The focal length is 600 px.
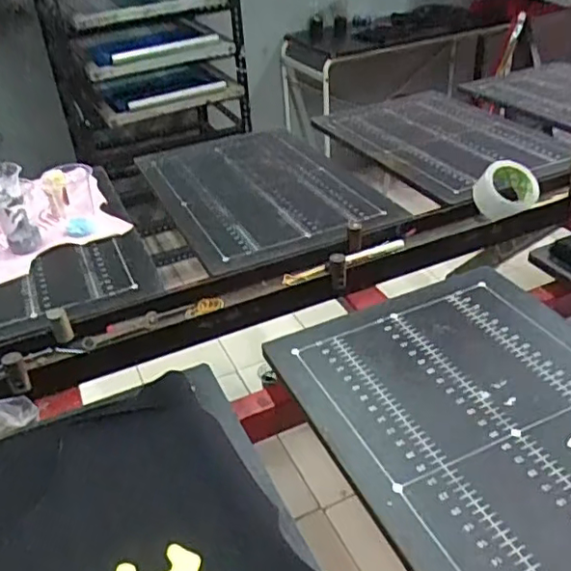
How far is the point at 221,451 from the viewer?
665 millimetres

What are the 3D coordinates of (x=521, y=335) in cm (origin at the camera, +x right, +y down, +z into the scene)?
(33.1, 7.0, 84.4)

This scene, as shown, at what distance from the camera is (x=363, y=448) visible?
2.290 ft

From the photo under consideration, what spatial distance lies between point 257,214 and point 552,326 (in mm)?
571

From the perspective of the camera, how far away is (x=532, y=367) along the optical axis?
795 mm

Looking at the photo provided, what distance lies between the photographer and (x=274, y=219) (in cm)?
119.3

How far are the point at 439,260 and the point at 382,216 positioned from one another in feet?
0.550

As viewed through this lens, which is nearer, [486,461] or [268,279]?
[486,461]

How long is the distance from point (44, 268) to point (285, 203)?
0.484 m

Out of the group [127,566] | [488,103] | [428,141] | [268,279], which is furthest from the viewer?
[488,103]

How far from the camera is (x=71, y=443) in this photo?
0.671 meters

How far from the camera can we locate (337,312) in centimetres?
100.2

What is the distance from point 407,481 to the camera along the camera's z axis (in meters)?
0.653

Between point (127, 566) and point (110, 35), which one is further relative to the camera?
point (110, 35)

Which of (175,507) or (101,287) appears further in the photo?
(101,287)

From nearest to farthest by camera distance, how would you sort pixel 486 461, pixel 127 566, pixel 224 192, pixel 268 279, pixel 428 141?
1. pixel 127 566
2. pixel 486 461
3. pixel 268 279
4. pixel 224 192
5. pixel 428 141

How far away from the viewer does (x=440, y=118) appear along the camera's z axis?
5.289 ft

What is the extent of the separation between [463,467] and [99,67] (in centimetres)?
197.2

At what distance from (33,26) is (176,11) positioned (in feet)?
2.420

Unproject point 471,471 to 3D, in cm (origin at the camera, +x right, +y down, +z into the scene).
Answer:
(20.4, 20.4, 66.0)

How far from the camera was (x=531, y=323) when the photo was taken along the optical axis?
86.7cm

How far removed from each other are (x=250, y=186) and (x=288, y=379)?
2.101ft

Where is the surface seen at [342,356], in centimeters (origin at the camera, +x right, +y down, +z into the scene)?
(7.9, 9.8, 82.9)
